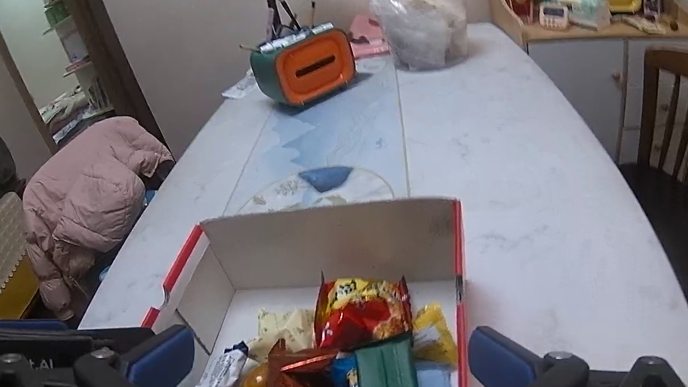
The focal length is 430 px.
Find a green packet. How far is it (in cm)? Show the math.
Position in the image: (391, 379)
Endpoints: (358, 383), (416, 375)
Size in pixels = √((416 - 358)² + (383 - 375)²) = 59 px
Actual size ≈ 4.6 cm
Distance = focal length × actual size / size in pixels = 430 × 4.6 / 59 = 33.5 cm
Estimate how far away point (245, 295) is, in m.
0.506
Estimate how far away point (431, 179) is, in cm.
59.2
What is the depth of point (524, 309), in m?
0.391
